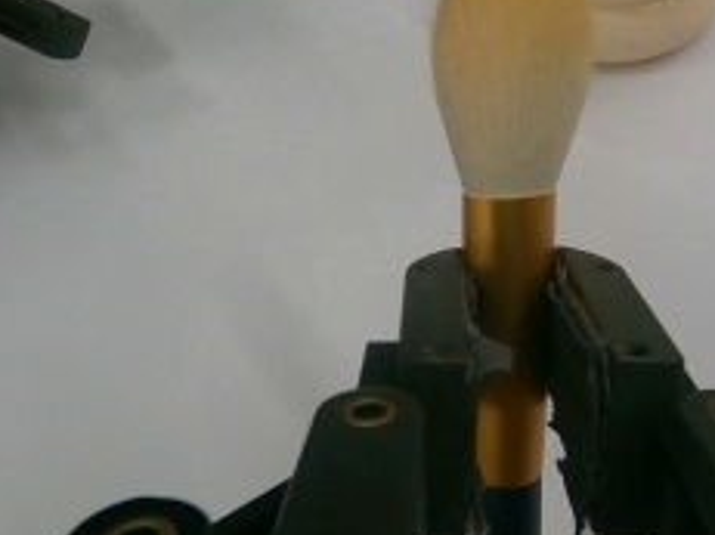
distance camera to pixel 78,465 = 244 mm
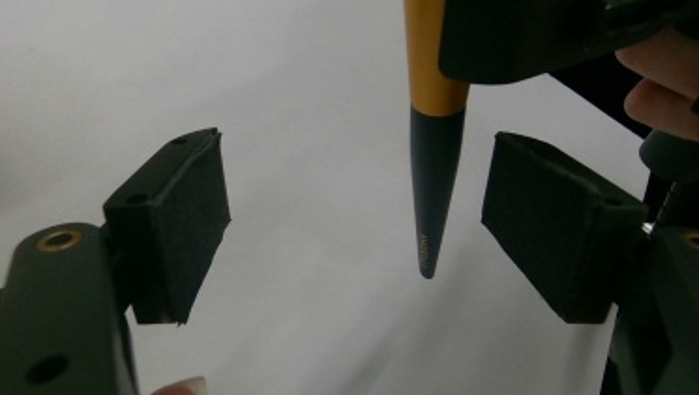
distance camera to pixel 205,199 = 99 mm
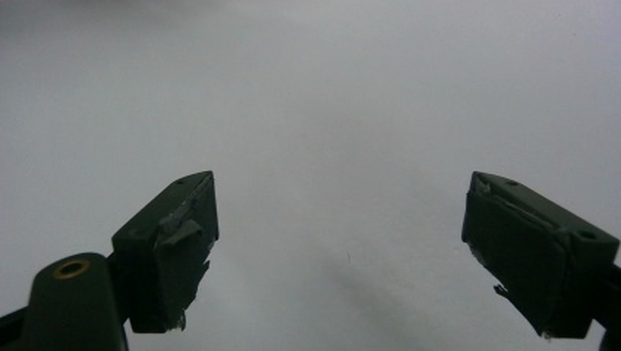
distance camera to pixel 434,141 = 197 mm
